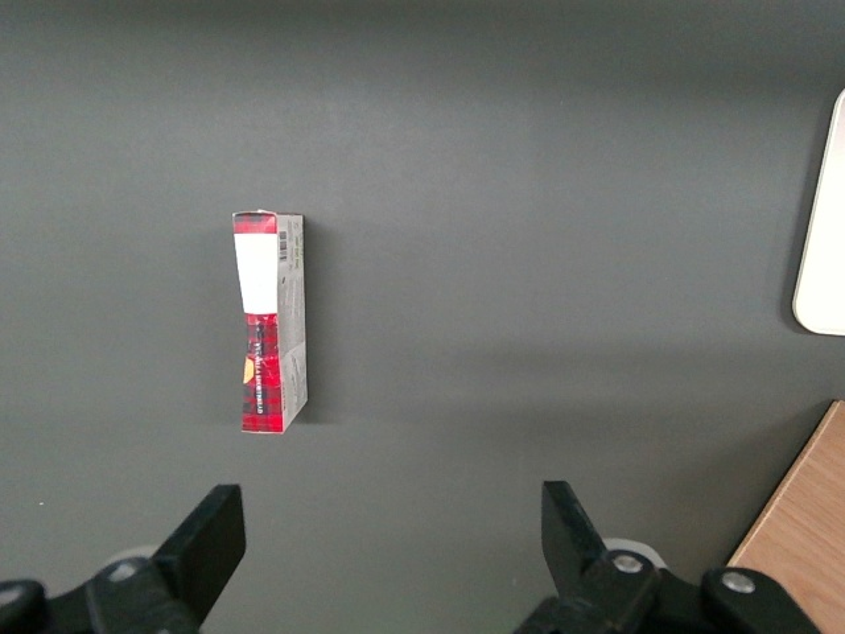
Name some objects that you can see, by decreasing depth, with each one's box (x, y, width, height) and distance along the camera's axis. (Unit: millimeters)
1. wooden board: [729, 402, 116, 232]; 510 mm
2. red and white box: [232, 210, 76, 223]; 436 mm

